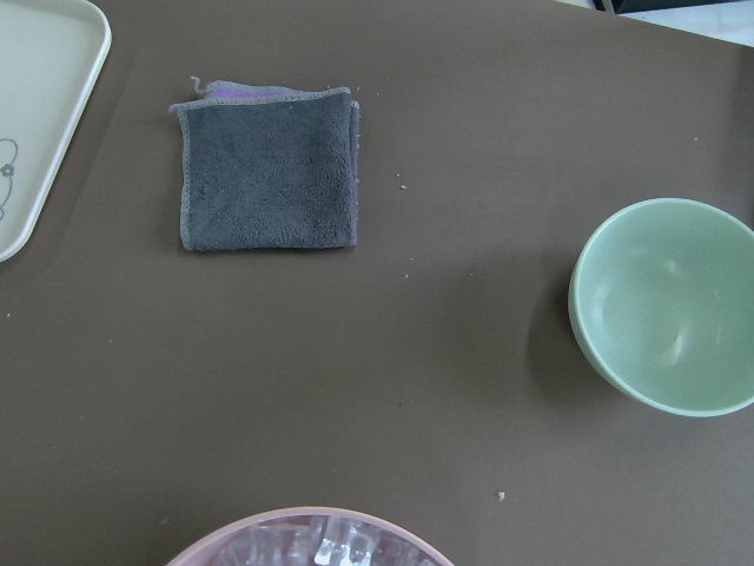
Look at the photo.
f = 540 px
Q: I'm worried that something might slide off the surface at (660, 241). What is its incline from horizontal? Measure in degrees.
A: 52
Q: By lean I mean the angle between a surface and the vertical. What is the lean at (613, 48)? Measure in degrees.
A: 90
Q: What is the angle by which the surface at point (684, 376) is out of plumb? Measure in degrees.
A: 40
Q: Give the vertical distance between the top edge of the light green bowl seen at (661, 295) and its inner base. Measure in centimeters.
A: 4.7
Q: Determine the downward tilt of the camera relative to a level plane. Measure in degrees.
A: 76
